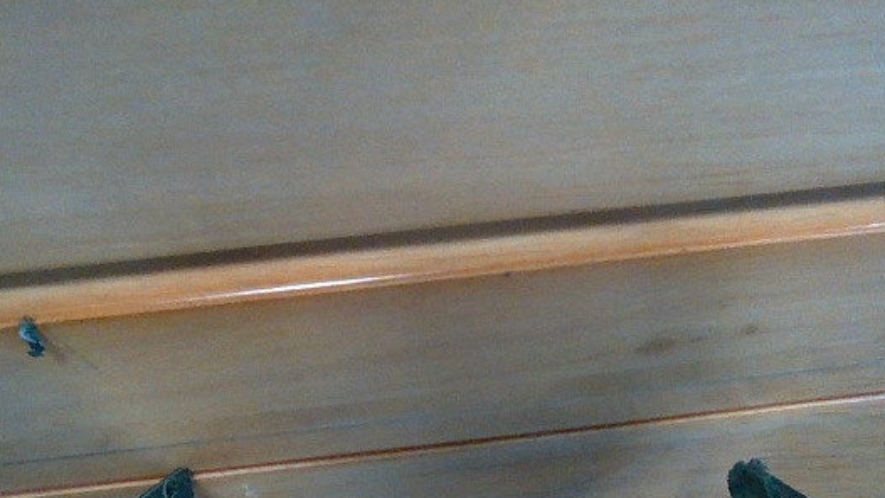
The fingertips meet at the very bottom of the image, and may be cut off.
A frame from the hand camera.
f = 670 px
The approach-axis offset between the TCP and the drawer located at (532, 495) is 0.9 centimetres.
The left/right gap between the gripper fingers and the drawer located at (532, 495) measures 1.5 centimetres right.
